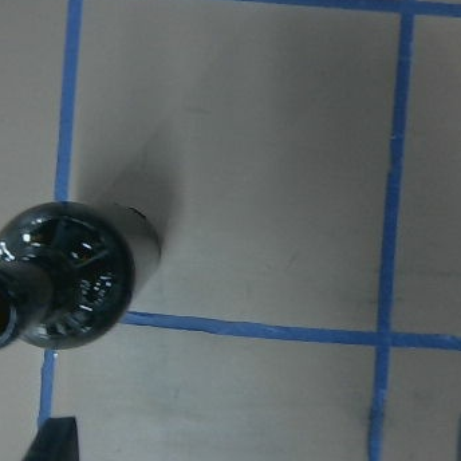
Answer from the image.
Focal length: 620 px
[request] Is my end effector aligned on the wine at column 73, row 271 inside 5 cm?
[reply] no
